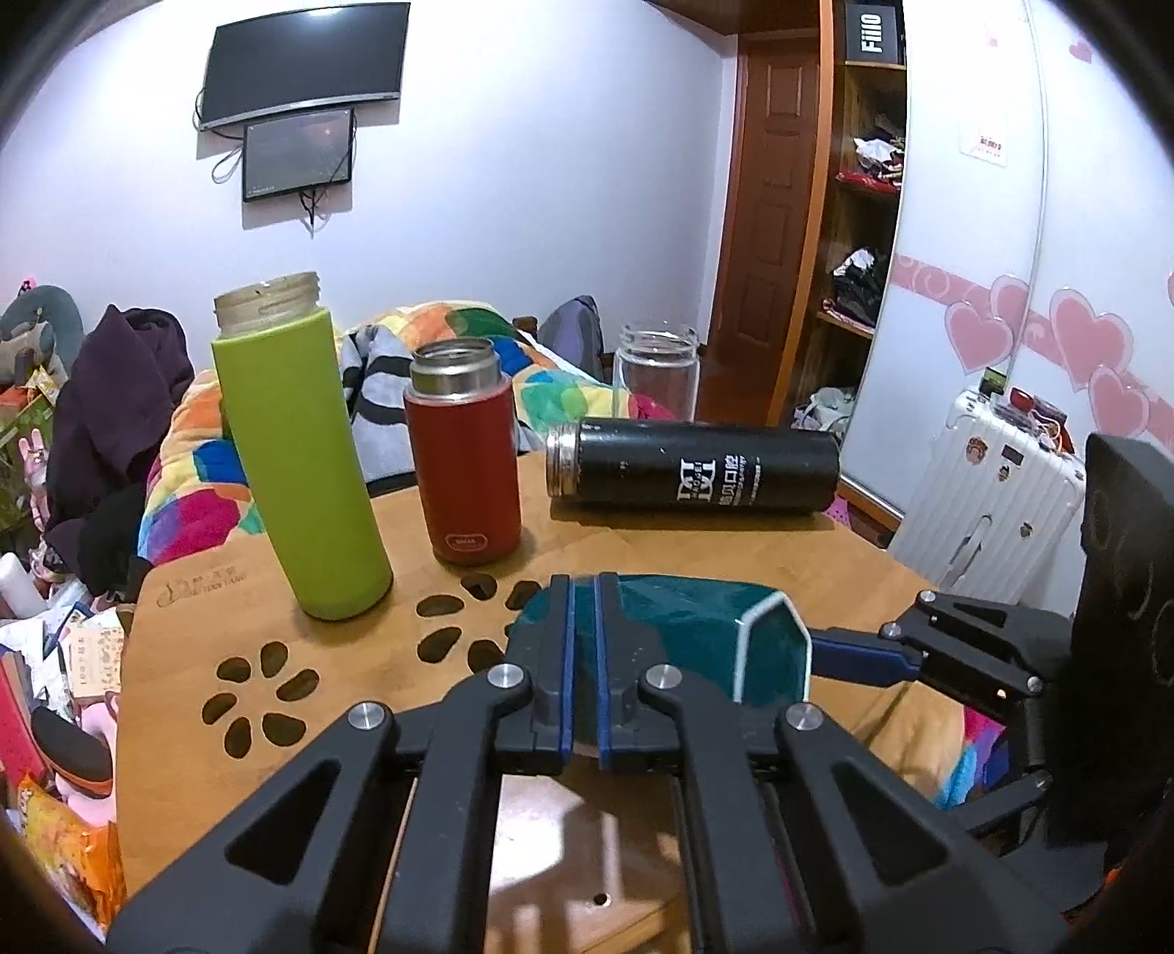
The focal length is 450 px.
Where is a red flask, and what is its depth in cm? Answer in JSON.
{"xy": [458, 402], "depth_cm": 21.5}
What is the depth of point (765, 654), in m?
0.118
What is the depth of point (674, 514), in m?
0.322
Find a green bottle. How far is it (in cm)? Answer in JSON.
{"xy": [275, 346], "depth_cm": 14.9}
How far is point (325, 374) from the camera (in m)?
0.178
